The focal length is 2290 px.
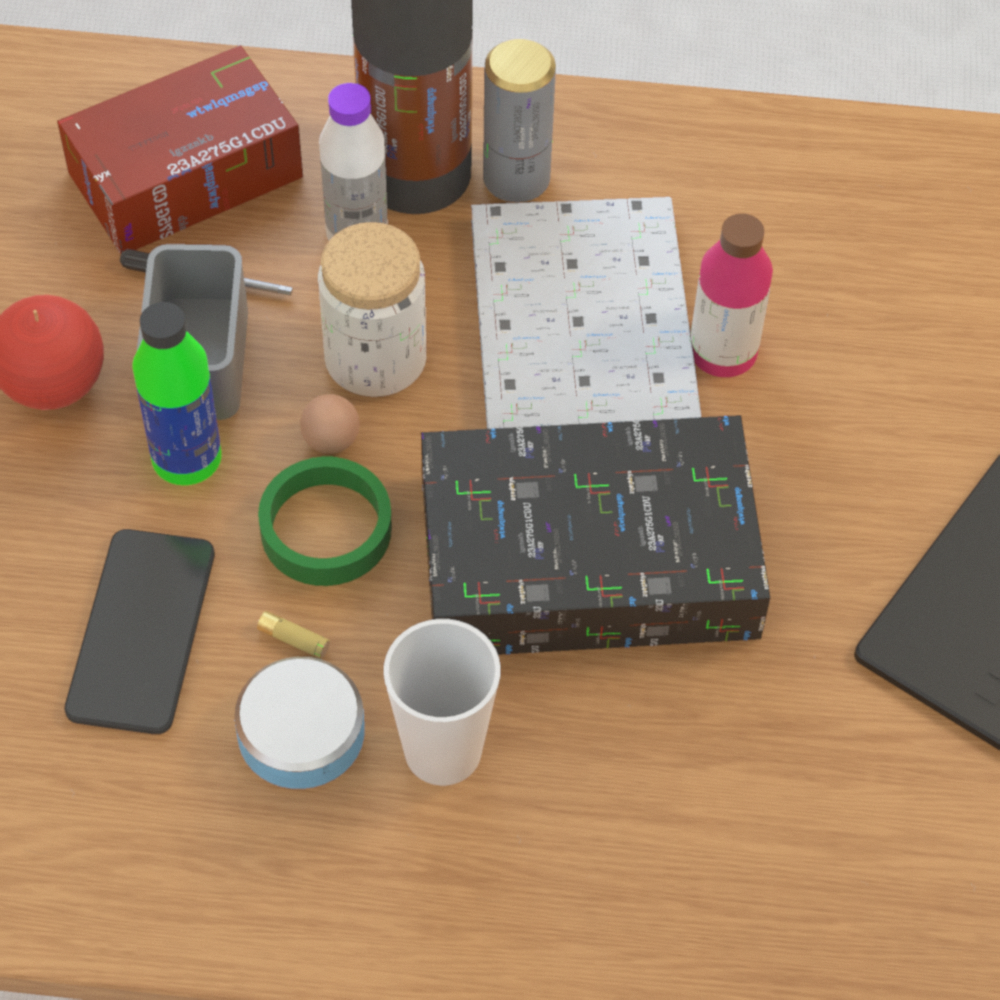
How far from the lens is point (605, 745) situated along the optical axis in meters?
1.542

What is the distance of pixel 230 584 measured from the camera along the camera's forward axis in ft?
5.266

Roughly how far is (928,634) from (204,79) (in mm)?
699

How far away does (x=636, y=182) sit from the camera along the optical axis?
180.9cm

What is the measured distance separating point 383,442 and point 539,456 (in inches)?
5.34

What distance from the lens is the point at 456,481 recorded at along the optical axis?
158.4 centimetres

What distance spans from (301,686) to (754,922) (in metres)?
0.334

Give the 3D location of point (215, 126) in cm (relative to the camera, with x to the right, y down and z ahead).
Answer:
(-21.7, -28.5, 175.1)

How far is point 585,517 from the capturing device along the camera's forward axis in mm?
1570

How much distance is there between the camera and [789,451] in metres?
1.673

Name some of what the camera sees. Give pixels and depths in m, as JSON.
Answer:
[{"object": "bottle", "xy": [352, 161], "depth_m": 1.676}, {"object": "can", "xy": [518, 120], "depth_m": 1.710}]

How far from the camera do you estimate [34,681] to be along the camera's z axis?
1562 millimetres

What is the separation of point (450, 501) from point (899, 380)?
368mm

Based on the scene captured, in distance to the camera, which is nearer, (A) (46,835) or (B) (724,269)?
(A) (46,835)

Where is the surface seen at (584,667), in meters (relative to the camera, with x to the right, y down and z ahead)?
(0.058, 0.115, 1.574)

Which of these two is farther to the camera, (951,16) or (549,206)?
(951,16)

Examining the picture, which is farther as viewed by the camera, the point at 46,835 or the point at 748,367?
the point at 748,367

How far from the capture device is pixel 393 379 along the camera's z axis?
167.4 centimetres
